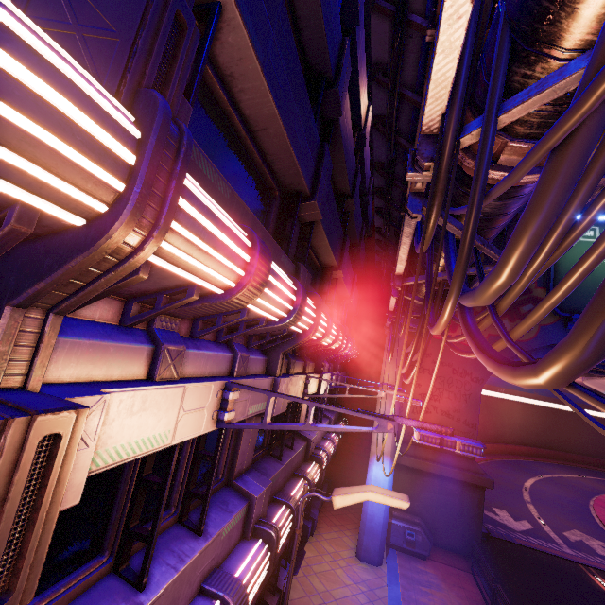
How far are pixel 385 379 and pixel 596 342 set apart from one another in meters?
15.9

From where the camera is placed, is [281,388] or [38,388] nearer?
[38,388]

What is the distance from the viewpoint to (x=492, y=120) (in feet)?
8.50

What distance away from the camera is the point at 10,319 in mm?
1692

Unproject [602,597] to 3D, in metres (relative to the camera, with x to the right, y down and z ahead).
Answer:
(14.19, 13.96, 14.30)

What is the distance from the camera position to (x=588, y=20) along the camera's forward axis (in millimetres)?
2117

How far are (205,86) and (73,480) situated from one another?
4531 millimetres

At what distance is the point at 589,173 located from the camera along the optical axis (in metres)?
2.38

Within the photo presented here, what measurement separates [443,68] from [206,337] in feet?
13.1

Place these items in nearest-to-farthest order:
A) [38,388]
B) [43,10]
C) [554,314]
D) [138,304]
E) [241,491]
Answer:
1. [43,10]
2. [38,388]
3. [138,304]
4. [241,491]
5. [554,314]

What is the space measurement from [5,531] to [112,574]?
2812 millimetres

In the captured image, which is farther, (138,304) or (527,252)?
(138,304)

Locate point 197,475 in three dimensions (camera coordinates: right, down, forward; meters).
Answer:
(-1.64, 2.70, 4.70)

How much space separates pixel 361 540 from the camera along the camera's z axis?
1345 centimetres

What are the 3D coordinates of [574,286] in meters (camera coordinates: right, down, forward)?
(2.45, -0.14, 2.72)

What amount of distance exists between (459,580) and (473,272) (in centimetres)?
1495

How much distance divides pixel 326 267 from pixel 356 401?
1224 centimetres

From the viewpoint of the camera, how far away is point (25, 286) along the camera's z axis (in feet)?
5.48

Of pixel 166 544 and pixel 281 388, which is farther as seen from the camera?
pixel 281 388

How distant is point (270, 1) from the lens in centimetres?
393

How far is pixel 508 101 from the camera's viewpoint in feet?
8.34

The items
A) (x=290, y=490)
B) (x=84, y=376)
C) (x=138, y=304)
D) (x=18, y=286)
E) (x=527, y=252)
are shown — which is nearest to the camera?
(x=18, y=286)

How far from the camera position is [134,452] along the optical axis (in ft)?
8.96
